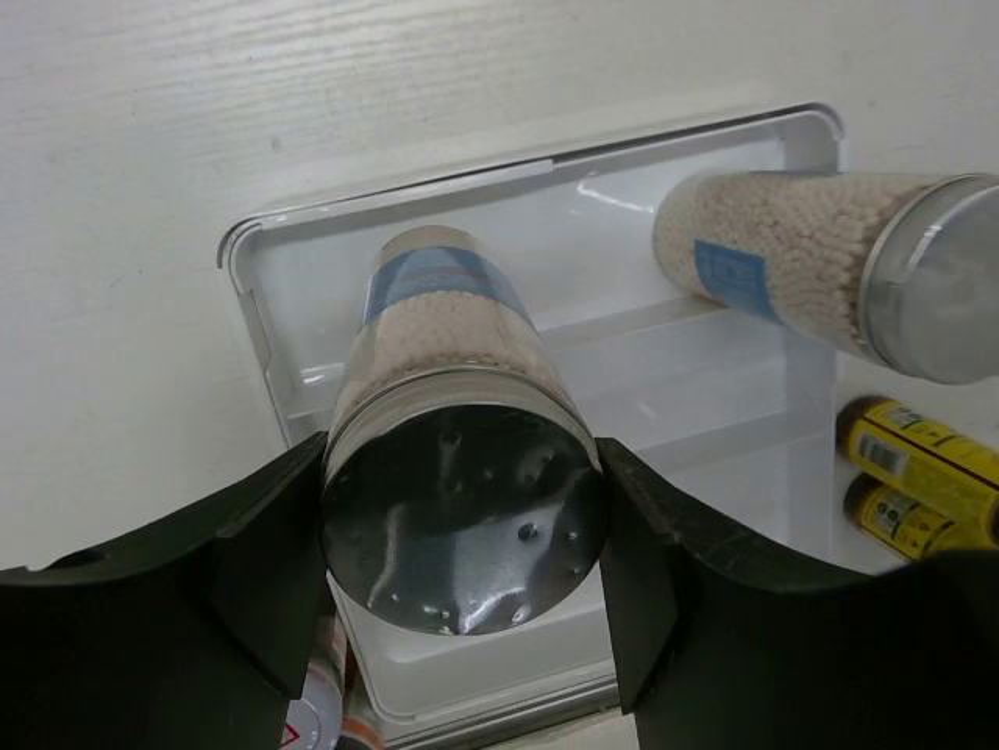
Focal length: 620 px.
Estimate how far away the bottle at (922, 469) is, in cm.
31.4
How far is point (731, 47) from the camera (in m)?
0.283
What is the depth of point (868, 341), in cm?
17.8
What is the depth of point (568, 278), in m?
0.300
